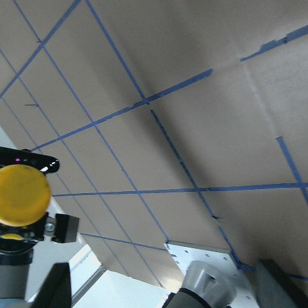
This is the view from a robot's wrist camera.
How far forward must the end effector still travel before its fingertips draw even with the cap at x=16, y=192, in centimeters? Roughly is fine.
10cm
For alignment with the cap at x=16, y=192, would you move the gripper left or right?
left
